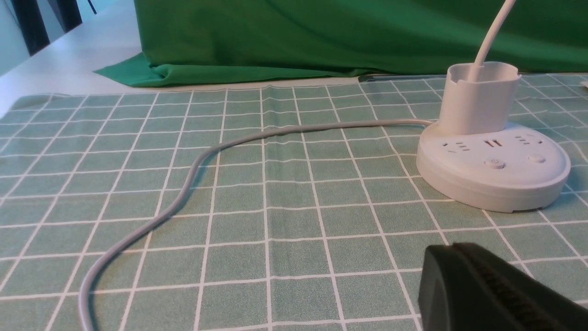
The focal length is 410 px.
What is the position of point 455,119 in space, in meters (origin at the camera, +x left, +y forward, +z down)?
(-0.156, 0.407, -0.050)

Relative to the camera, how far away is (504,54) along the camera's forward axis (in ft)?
2.01

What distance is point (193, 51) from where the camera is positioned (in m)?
0.62

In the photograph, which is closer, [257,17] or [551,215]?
[551,215]

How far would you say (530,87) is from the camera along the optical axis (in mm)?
577

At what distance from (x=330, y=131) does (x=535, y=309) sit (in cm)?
41.1

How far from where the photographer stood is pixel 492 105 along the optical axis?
39.3cm

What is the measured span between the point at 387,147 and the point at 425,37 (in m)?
0.24

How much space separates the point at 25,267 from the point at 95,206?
7.7 cm

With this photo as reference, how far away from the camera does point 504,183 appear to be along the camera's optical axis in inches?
13.77

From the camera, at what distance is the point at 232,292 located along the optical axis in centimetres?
29.3

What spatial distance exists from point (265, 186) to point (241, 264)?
0.10 metres

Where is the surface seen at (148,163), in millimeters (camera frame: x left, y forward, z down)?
(154, 433, -7)

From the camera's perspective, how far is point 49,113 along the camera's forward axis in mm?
529

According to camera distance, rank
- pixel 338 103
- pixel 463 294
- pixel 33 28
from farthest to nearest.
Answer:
pixel 33 28 → pixel 338 103 → pixel 463 294

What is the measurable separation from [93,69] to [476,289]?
694 millimetres

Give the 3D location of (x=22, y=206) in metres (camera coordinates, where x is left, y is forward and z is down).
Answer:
(0.246, 0.374, 0.032)

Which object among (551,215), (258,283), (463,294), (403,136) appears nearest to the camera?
(463,294)

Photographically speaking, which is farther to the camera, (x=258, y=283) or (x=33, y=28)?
(x=33, y=28)

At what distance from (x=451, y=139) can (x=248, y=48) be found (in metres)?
0.35

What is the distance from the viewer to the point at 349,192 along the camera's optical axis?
15.26 inches

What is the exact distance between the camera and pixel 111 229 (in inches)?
13.76

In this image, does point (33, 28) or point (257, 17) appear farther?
point (33, 28)
